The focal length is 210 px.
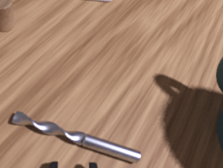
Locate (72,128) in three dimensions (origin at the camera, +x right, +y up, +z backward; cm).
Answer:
(-2.9, -3.3, -15.0)

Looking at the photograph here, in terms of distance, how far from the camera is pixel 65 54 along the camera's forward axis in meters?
0.19

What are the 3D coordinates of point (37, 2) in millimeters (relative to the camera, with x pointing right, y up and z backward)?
(-77, 83, -211)

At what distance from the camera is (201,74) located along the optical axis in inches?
8.84

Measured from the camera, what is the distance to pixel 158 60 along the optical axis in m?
0.22

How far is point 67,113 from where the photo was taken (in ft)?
0.51

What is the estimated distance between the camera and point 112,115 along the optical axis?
167 millimetres

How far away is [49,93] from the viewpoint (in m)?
0.16

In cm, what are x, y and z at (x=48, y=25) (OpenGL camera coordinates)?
(-6.1, 5.6, -19.9)

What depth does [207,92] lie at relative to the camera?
0.702 feet

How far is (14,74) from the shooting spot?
0.16 meters

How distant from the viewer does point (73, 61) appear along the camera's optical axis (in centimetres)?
18.4
